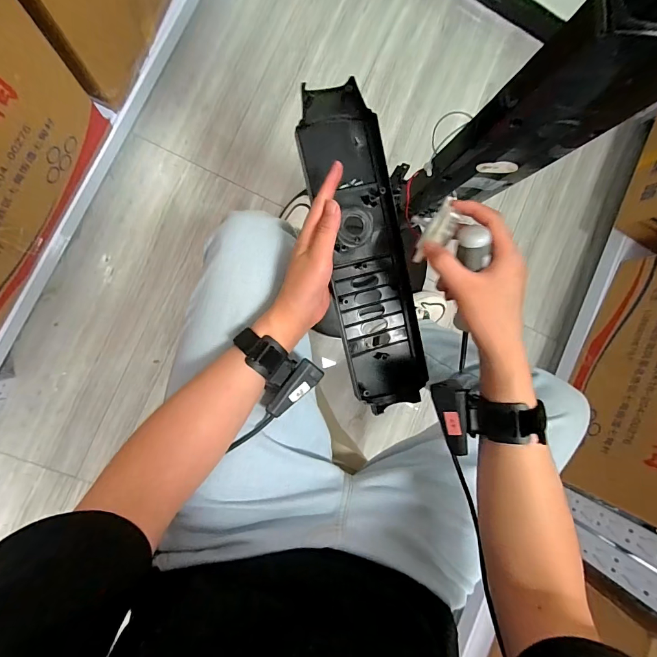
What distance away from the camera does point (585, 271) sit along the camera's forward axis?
48.07 inches

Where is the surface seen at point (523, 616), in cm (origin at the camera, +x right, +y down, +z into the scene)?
(16.4, 24.3, 31.8)

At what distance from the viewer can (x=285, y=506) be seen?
42.3cm

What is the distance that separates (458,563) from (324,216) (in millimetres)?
444

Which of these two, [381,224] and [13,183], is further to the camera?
[13,183]

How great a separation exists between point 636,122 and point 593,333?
31.45 inches

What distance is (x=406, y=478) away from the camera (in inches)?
18.94

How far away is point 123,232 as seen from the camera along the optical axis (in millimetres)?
930

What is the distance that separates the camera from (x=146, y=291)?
0.935 meters

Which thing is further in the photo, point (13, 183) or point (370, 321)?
point (13, 183)

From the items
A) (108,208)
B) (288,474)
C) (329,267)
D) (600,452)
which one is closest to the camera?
(329,267)

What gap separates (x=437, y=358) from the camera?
0.731m

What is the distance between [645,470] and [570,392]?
36.0 centimetres

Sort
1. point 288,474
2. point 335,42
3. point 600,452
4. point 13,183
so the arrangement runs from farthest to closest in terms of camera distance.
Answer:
1. point 335,42
2. point 600,452
3. point 13,183
4. point 288,474

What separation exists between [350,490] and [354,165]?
0.385 m

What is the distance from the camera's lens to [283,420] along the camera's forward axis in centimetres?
44.2

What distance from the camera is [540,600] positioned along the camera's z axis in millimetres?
309

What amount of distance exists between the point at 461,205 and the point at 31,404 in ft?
3.409

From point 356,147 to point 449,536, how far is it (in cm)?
48.1

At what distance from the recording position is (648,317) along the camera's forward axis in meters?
0.901

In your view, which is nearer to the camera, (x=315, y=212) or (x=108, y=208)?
(x=315, y=212)

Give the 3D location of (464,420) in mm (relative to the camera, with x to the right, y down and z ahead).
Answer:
(132, 90, 367)

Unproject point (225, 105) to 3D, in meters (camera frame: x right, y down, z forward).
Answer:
(-0.264, -0.574, 0.970)
